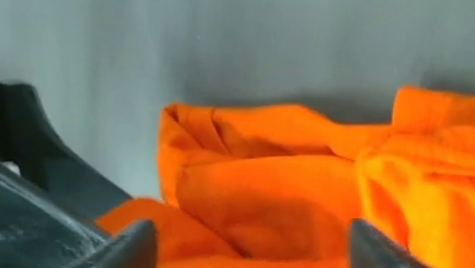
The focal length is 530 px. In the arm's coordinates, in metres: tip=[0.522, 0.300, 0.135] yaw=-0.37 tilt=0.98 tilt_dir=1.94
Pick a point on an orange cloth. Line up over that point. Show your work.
Orange cloth: at (267, 186)
Spot straight below the gripper: (395, 181)
Offset right in the picture ≈ -0.078 m
Offset up in the picture ≈ -0.020 m
Picture right, in the arm's axes = (cos(yaw), sin(yaw)) = (cos(-0.37), sin(-0.37)) = (0.932, -0.362)
Picture up, in the arm's axes = (-sin(yaw), cos(yaw)) = (0.362, 0.932)
Move = offset right × picture right + offset up × picture up = -0.078 × (0.932, -0.362) + (-0.020) × (0.362, 0.932) = (-0.080, 0.010) m
Goal = tip + move = (0.522, 0.300) + (-0.080, 0.010) = (0.442, 0.310) m
Length of the move = √((-0.080)² + 0.010²) = 0.081 m
Lined up before moving (within 0.02 m)? 0.081 ≥ 0.02, so no
